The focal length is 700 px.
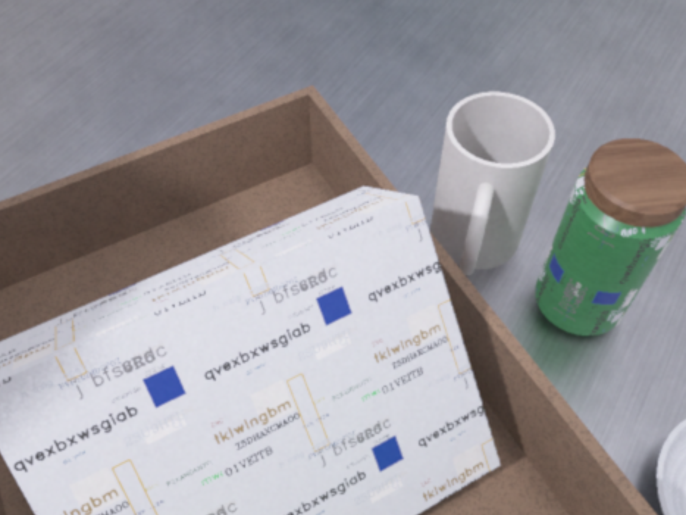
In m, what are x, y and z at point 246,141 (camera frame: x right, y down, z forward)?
(-0.071, -0.085, 0.513)

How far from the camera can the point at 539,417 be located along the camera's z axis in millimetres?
387

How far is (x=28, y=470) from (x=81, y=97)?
0.415 meters

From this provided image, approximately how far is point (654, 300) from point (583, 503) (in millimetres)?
176

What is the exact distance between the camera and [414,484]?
1.186 feet

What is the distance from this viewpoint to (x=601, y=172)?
0.386 metres

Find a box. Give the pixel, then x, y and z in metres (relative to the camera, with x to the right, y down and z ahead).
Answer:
[243,411], at (-0.046, 0.070, 0.319)

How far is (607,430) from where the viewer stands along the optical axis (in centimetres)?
43.8

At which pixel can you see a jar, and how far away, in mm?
(613, 234), 388 mm

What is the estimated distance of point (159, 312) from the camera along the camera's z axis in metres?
0.298

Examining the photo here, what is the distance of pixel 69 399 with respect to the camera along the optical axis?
29.0 cm

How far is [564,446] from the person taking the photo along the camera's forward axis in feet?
1.230

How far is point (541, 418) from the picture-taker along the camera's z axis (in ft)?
1.268

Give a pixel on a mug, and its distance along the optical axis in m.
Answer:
(500, 184), 0.435 m

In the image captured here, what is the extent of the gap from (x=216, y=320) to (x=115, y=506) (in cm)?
9.2

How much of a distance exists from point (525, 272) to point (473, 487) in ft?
0.543

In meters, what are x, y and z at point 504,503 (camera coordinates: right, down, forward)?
(0.095, 0.144, 0.409)
